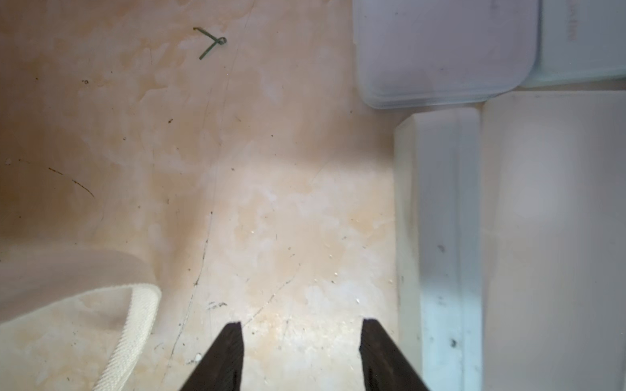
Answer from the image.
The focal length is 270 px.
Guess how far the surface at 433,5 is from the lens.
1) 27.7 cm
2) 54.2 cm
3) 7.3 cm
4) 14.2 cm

4

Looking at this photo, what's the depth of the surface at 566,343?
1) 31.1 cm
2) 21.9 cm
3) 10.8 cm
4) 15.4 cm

4

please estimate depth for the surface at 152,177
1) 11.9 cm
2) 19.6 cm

2

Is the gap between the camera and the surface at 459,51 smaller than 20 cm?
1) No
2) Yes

2

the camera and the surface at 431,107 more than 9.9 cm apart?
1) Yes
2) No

1

